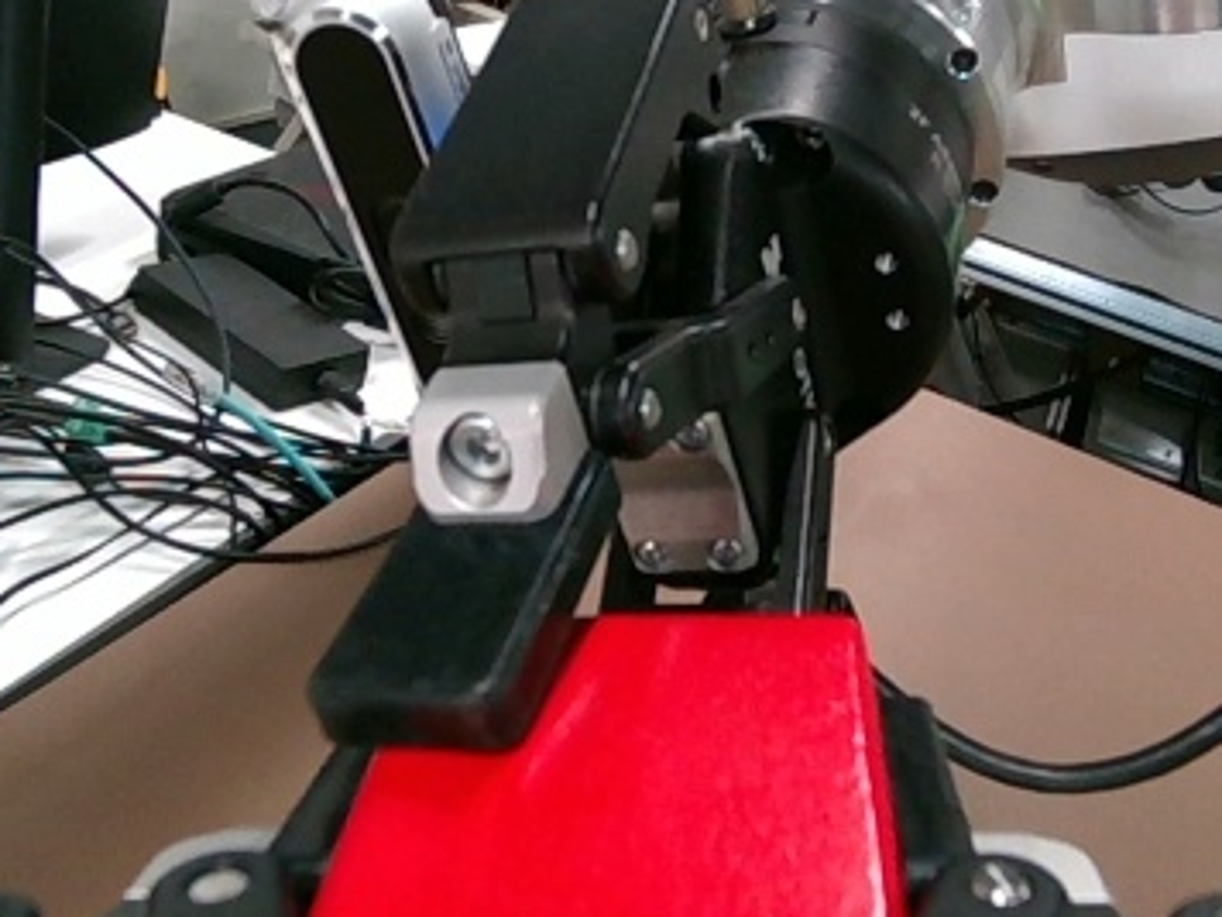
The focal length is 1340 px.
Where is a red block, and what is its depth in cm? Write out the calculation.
Position in the image: (660, 884)
Edge pixels: (341, 843), (894, 843)
Size in pixels = 894 − 341 = 553 px
True size ≈ 4.8 cm
Depth = focal length × true size / size in pixels = 1340 × 4.8 / 553 = 11.6 cm
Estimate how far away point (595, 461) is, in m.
0.15
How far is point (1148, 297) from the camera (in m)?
1.79
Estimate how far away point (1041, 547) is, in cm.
104.3
